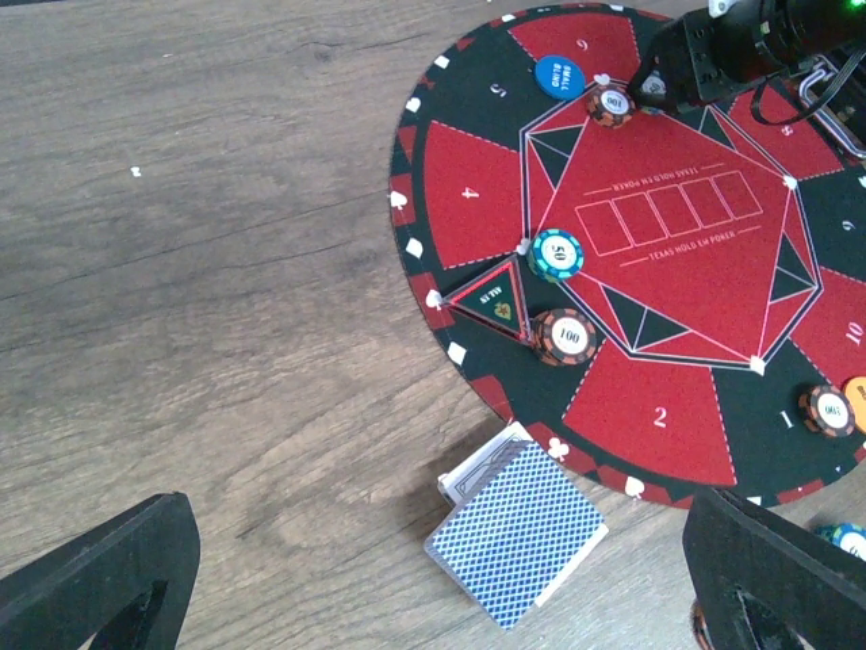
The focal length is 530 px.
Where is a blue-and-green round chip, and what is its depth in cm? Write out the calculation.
Location: (555, 256)
Edge pixels: (532, 243), (581, 268)
Size in the image = √((581 − 532)² + (268 − 243)²) = 55 px
Real size ≈ 4.2 cm
Distance from the camera = focal length × real size ÷ size in the image = 530 × 4.2 ÷ 55 = 40.5 cm
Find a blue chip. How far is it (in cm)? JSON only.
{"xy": [560, 77], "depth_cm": 47.6}
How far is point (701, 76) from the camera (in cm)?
39.6
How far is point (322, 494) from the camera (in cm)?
31.9
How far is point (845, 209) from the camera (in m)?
0.502
